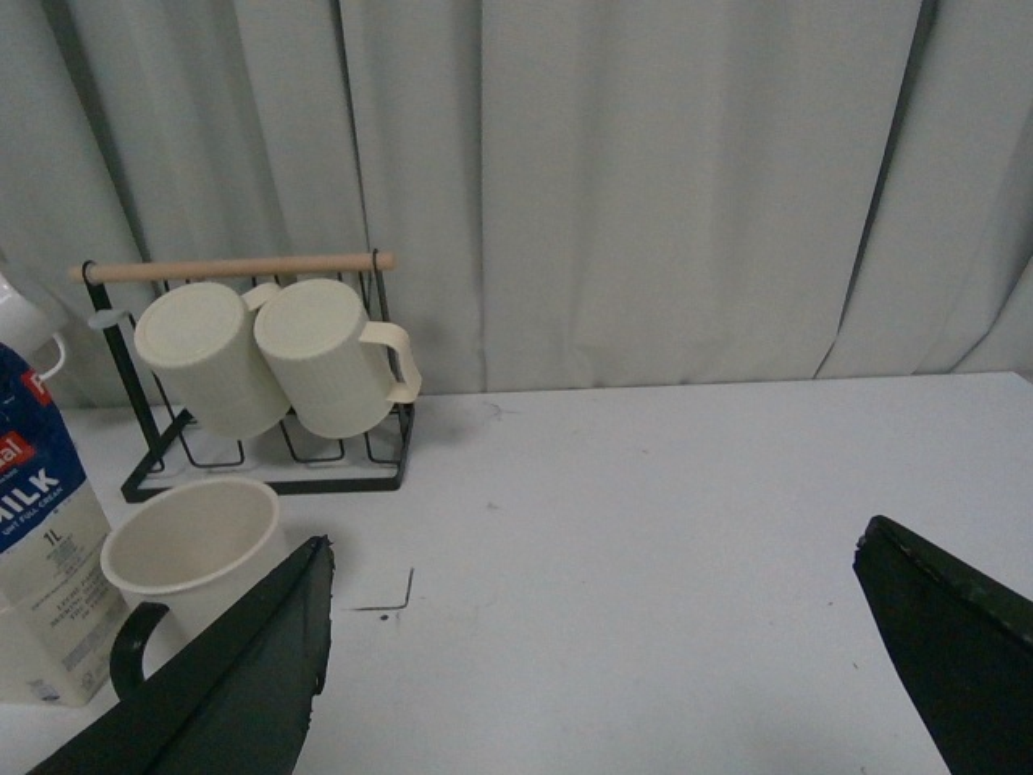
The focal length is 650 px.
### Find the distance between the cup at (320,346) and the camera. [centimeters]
42.1

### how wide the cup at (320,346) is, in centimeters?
8.8

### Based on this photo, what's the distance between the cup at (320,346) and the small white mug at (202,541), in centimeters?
14.6

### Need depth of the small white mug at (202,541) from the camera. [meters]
0.410

